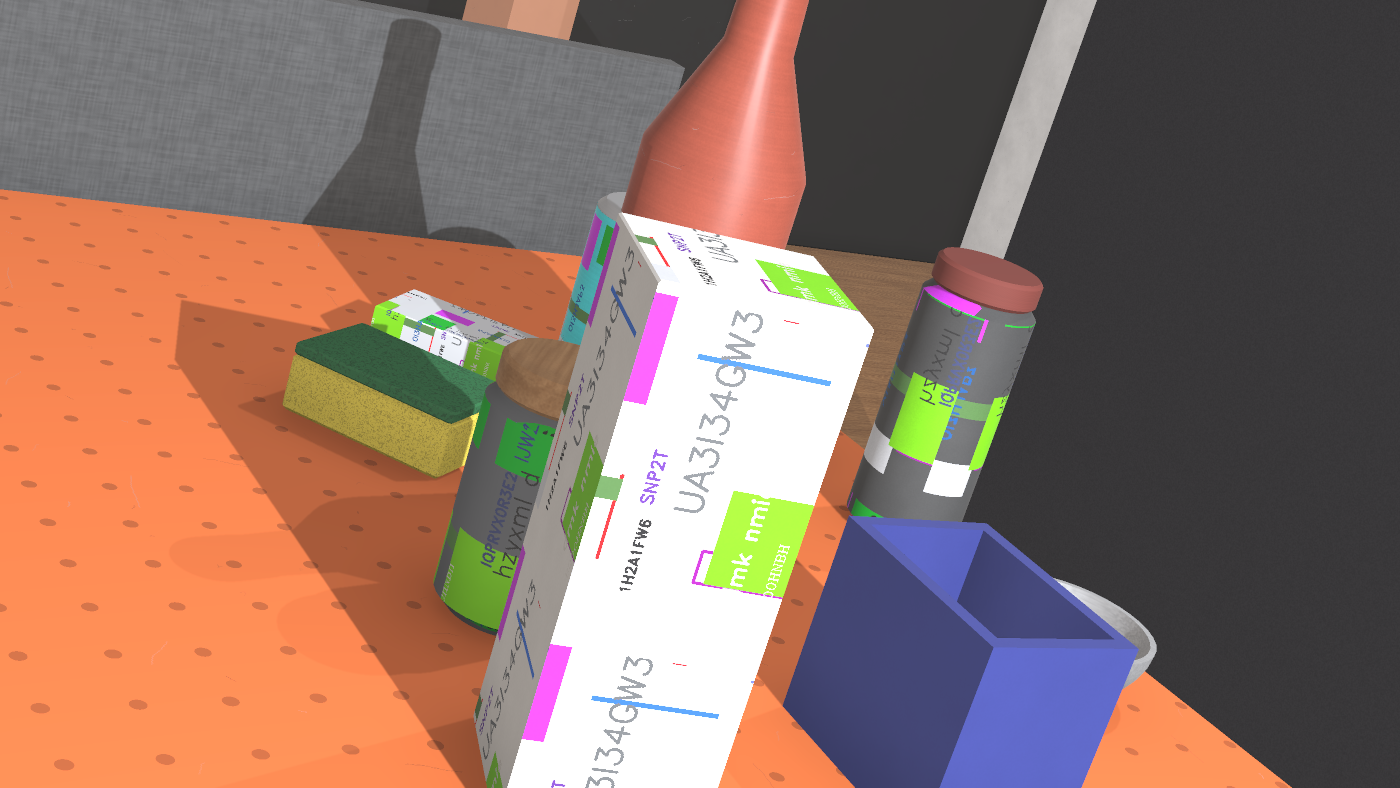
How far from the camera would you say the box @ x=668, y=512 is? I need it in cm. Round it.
61 cm

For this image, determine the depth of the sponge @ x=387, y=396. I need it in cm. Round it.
90 cm

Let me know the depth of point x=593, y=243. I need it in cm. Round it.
103 cm

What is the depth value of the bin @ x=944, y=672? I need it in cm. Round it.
70 cm

